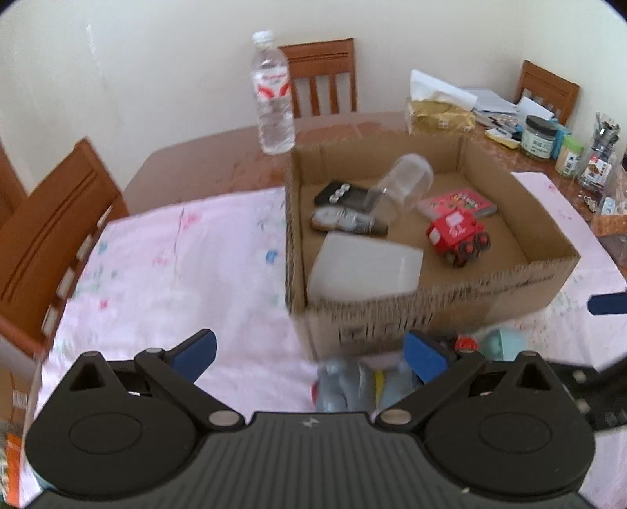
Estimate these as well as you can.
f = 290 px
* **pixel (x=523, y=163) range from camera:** 41.8 cm.
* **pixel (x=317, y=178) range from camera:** 37.3 cm.
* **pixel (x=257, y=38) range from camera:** 34.9 cm.
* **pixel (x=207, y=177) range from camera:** 46.2 cm.
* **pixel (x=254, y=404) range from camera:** 20.8 cm.
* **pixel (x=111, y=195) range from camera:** 48.1 cm.
